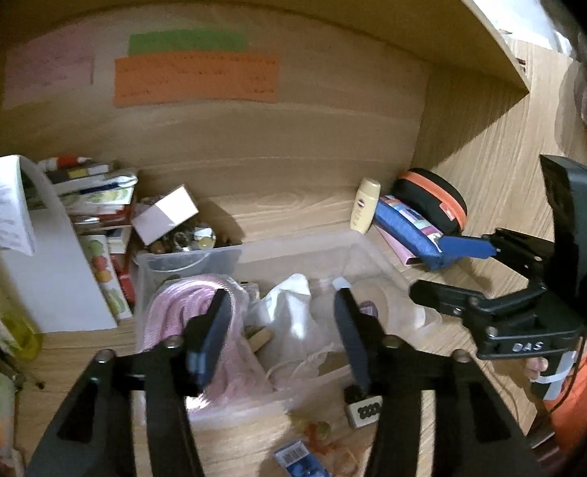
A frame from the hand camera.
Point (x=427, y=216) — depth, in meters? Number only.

0.382

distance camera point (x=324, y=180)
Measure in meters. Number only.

0.401

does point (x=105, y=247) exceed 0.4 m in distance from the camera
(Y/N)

N

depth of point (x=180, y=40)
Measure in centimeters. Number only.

18.9

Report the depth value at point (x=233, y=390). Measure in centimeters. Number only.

12.0

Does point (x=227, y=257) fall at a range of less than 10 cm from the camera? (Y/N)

N

